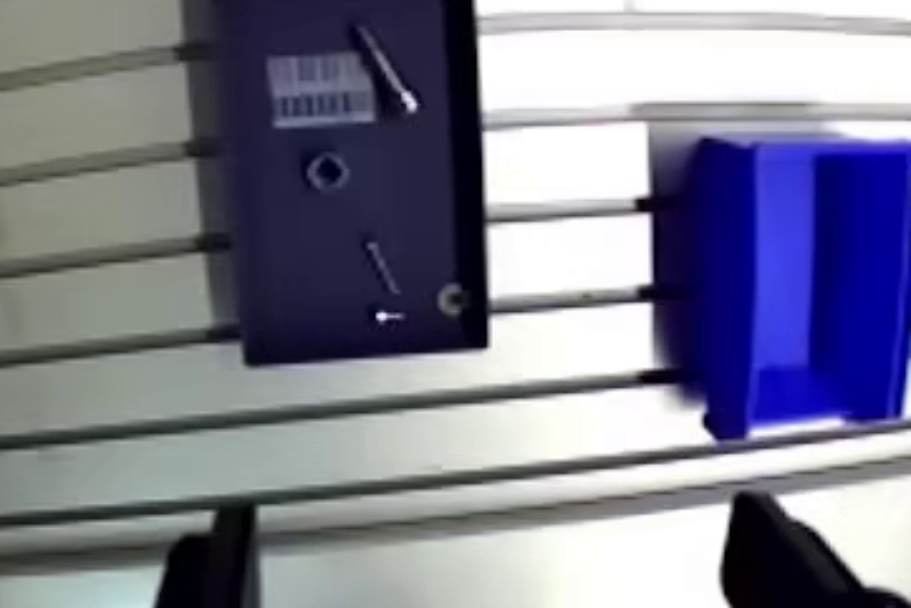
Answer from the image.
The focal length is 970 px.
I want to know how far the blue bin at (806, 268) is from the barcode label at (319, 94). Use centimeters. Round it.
29 cm.
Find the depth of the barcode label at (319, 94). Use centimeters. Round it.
46 cm.
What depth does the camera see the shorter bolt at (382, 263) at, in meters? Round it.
0.49 m.
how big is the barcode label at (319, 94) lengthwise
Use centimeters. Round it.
5 cm.
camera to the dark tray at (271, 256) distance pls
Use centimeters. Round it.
49 cm.
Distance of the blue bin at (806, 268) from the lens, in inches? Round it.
20 in.
